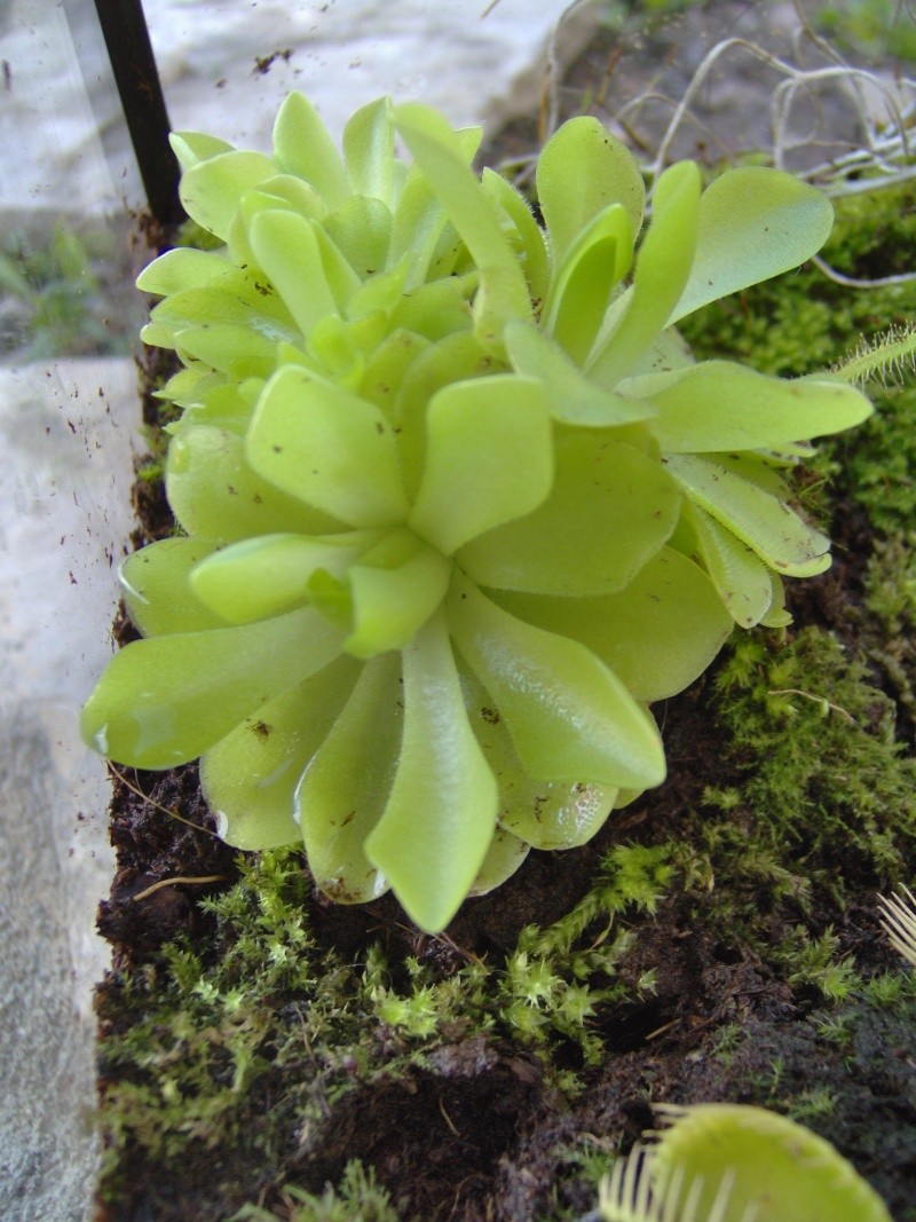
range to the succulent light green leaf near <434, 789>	13.7 centimeters
